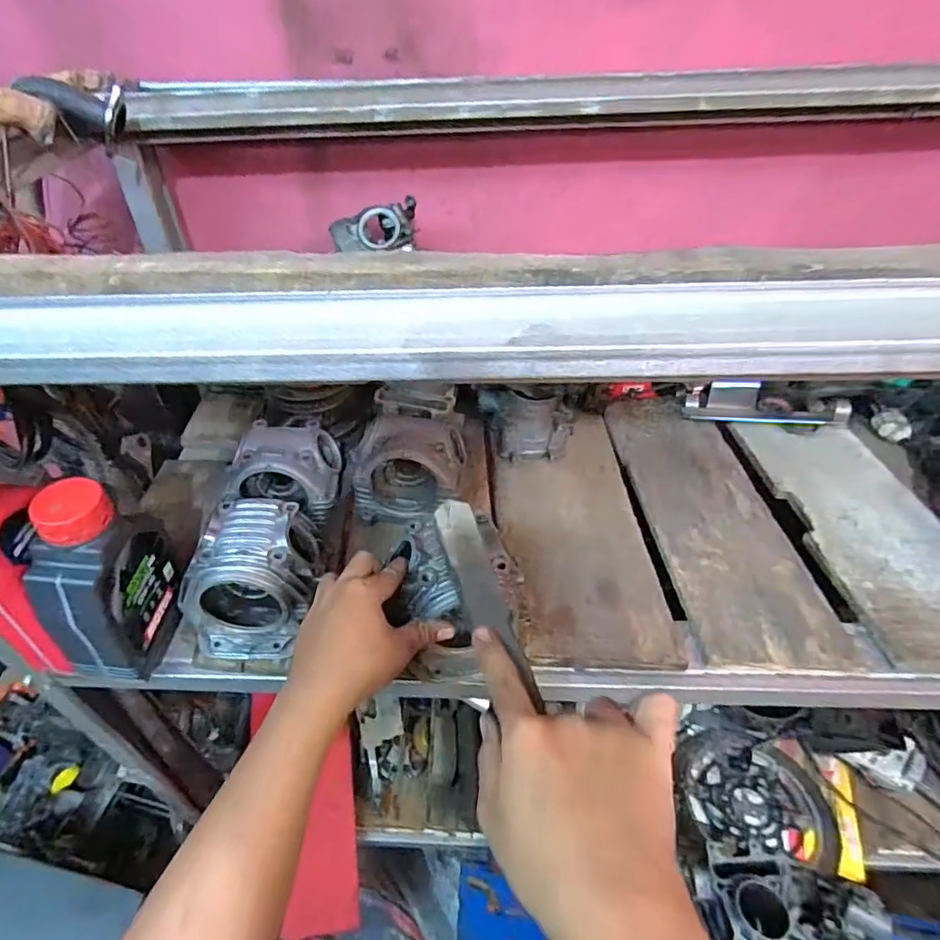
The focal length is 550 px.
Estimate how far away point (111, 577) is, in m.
0.47
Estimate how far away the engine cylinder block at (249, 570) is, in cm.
55.2
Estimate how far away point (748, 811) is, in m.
0.95
